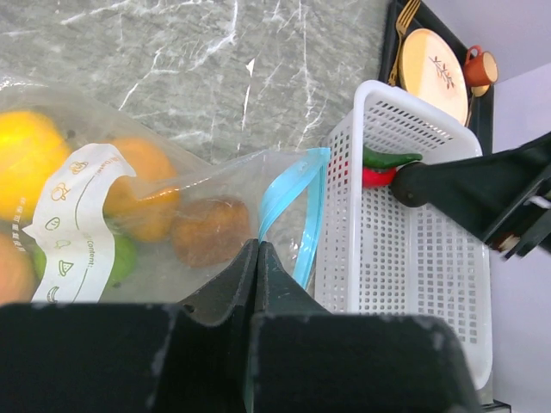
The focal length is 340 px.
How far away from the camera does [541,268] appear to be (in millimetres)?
654

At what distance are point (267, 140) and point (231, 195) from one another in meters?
0.096

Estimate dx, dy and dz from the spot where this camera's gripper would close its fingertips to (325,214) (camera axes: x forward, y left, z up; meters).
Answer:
(0.268, -0.070, 0.010)

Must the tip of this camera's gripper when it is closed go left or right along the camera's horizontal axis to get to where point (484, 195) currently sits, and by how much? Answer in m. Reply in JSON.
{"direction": "right", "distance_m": 0.150}

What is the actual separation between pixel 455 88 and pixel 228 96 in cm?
50.6

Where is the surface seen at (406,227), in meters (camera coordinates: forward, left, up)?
(0.533, -0.210, -0.030)

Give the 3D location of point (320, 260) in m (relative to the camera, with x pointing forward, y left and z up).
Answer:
(0.410, -0.056, -0.063)

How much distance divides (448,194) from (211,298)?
21.8 cm

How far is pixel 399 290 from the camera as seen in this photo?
507mm

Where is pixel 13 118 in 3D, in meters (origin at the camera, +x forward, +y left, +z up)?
(0.231, 0.181, 0.063)

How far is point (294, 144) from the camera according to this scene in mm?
435

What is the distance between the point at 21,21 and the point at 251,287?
0.340 metres

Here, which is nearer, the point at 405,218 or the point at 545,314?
the point at 405,218

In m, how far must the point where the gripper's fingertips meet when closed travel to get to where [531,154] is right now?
0.187

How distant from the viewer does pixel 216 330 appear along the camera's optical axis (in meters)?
0.044

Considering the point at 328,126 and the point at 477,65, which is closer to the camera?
the point at 328,126

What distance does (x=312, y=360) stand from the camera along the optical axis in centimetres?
3.1

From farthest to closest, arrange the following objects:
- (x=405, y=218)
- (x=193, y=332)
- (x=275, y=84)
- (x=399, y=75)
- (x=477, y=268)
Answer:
(x=399, y=75) > (x=405, y=218) > (x=477, y=268) > (x=275, y=84) > (x=193, y=332)

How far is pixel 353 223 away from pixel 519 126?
65.3cm

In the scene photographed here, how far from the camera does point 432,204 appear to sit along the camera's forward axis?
25.1cm

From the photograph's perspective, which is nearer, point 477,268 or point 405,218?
point 477,268

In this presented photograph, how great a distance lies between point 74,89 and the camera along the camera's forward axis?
0.304m

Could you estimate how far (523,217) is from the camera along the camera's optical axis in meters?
0.242

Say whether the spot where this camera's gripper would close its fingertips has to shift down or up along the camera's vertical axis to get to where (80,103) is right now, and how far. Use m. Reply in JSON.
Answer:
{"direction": "up", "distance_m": 0.114}

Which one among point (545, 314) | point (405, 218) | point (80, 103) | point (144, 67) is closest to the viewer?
point (80, 103)

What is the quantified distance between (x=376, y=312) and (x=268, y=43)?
394mm

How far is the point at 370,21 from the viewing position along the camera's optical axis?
0.555 m
